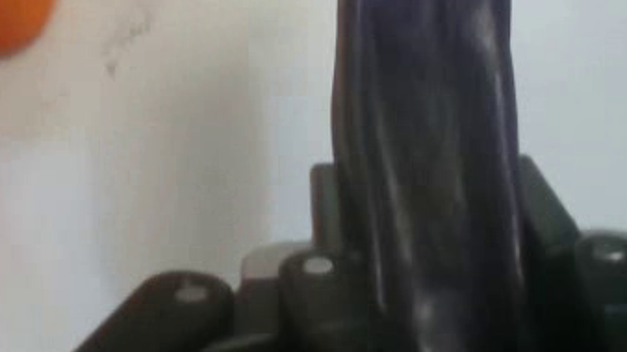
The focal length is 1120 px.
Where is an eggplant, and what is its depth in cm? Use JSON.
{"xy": [423, 110], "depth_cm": 16.2}
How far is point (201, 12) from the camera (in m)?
0.334
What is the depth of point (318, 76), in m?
0.331
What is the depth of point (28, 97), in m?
0.326
